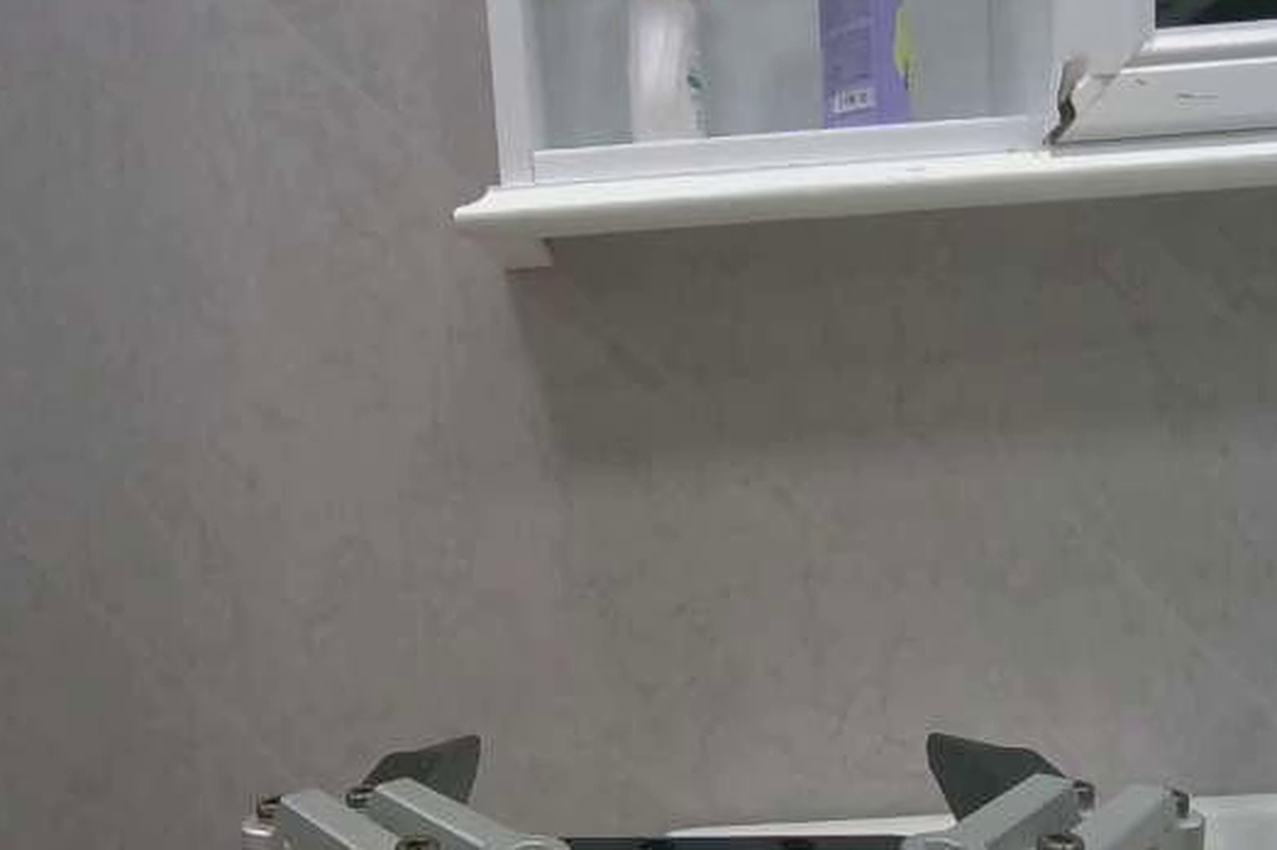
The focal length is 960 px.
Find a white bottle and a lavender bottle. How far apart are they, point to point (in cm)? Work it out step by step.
White bottle: at (665, 106), depth ≈ 49.6 cm
Lavender bottle: at (865, 37), depth ≈ 47.6 cm
Offset across the image ≈ 10.3 cm
Depth offset = 49.6 - 47.6 = 2.0 cm
Total distance = sqrt(offset across the image^2 + depth offset^2) = sqrt(10.3^2 + 2.0^2) = 10.5 cm
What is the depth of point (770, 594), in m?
0.600
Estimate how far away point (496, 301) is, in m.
0.583
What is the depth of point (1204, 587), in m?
0.592
